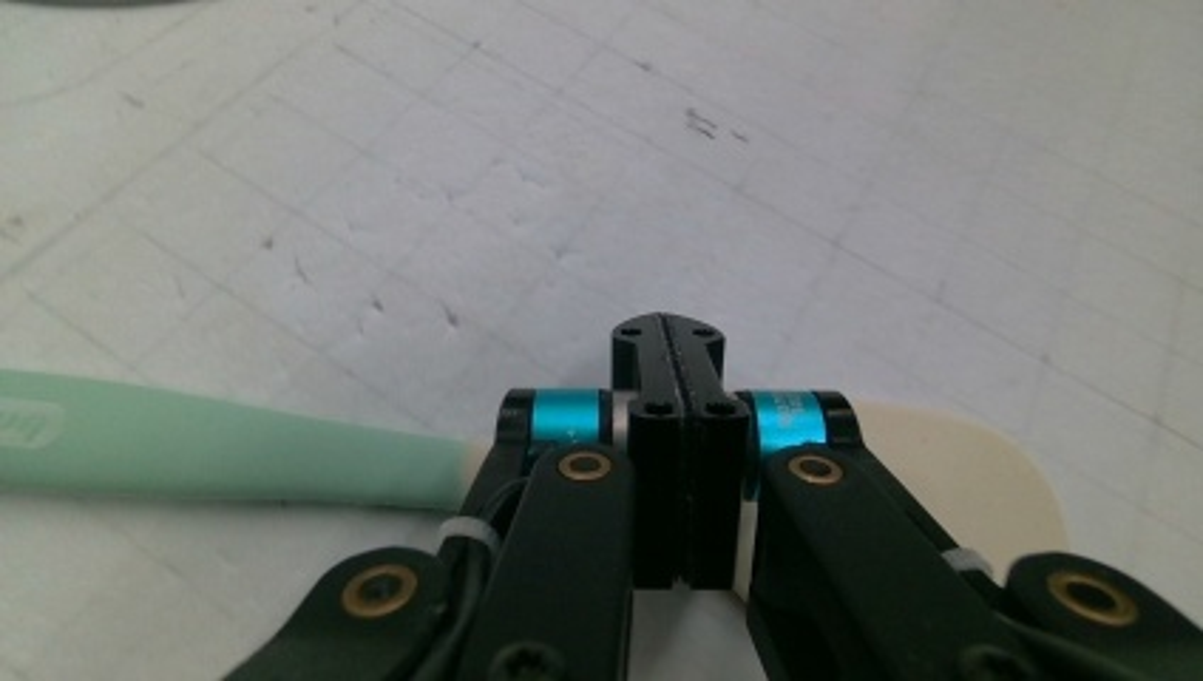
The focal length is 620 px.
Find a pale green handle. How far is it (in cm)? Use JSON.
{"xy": [214, 452], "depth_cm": 8.9}
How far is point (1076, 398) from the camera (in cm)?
12.4
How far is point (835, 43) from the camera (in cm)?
16.0
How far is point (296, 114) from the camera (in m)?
0.132
